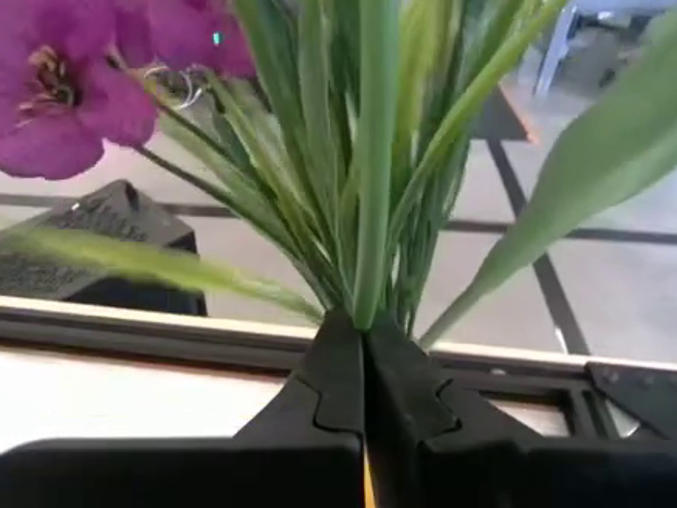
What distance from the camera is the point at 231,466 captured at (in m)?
0.034

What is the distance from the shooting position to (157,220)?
890mm

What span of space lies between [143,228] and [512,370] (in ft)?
2.374

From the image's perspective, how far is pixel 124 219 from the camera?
0.888 metres

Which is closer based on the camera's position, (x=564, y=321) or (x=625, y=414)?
(x=625, y=414)

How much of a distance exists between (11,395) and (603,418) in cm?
35.1

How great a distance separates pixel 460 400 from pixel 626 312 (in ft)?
6.066

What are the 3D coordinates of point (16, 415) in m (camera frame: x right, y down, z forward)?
(-0.190, 0.095, 0.284)

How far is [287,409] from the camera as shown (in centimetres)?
6.5

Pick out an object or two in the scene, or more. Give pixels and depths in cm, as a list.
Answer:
- black box (104, 223): 87.6 cm

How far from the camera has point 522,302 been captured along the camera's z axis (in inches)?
65.28

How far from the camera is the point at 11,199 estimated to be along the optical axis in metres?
1.892

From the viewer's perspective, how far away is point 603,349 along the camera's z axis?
1.533 metres

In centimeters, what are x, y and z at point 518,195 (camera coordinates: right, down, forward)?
(75.5, -24.6, 215.7)

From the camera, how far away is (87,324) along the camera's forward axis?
32.9cm

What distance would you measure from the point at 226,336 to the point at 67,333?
107 millimetres

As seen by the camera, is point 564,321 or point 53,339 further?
point 564,321
